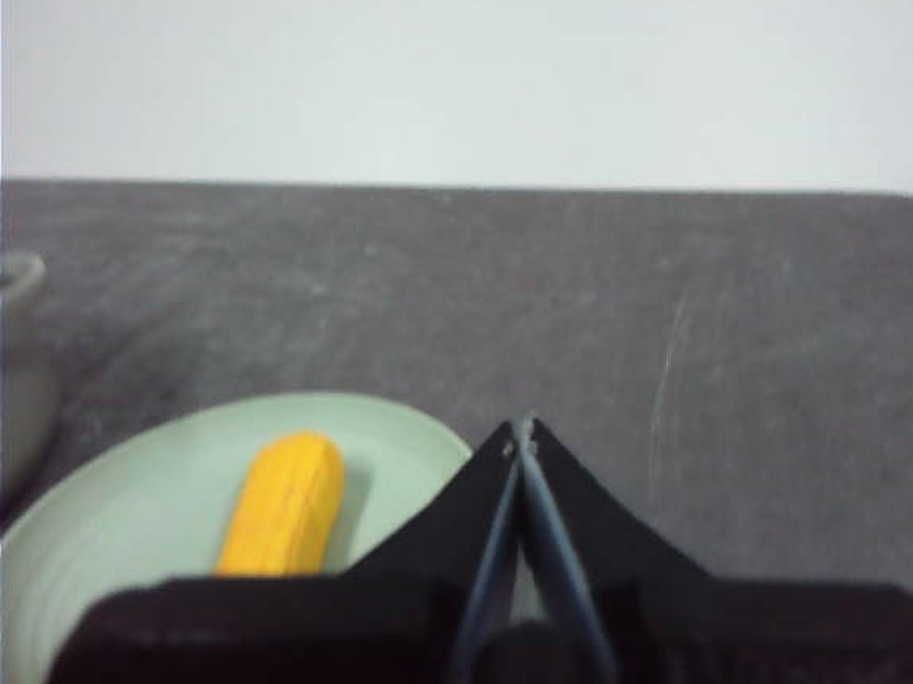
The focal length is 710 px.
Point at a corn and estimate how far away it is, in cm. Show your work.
Pixel: (288, 508)
Edges: (241, 495), (332, 525)
Size in pixels = √((332 − 241)² + (525 − 495)²) = 96 px
True size ≈ 4.0 cm
Distance = focal length × true size ÷ size in pixels = 710 × 4.0 ÷ 96 = 29.6 cm
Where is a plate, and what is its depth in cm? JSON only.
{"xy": [139, 517], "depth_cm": 33.1}
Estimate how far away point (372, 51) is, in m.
0.74
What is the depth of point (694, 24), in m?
0.70
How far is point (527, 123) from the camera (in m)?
0.76
